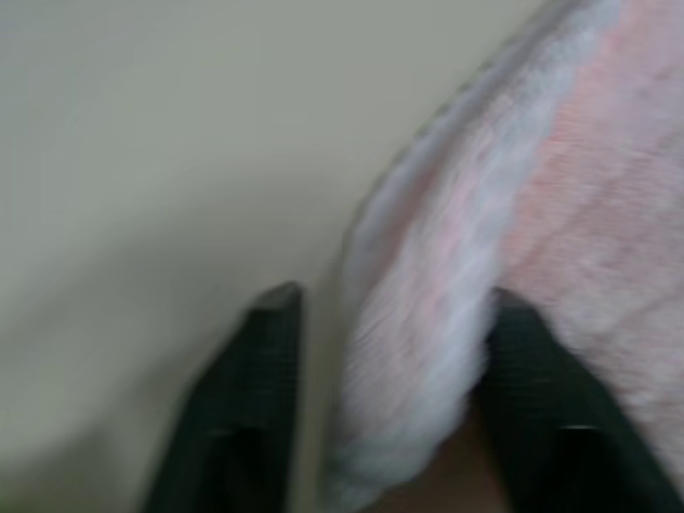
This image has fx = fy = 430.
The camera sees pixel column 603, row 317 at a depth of 85mm.
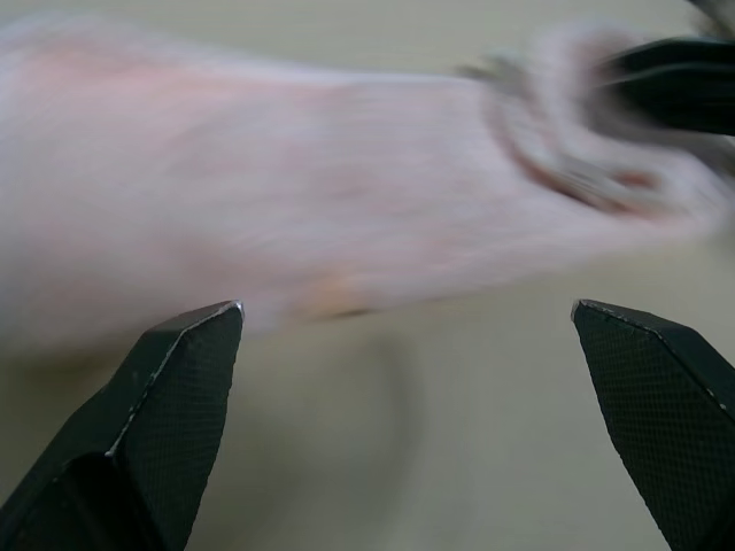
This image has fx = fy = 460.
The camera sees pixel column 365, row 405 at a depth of 123mm.
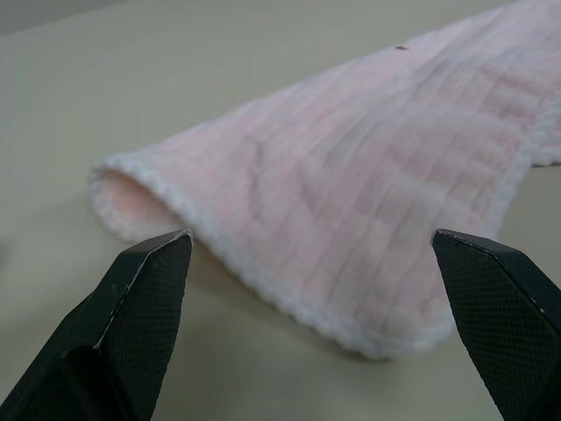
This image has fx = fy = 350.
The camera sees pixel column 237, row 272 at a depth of 150mm.
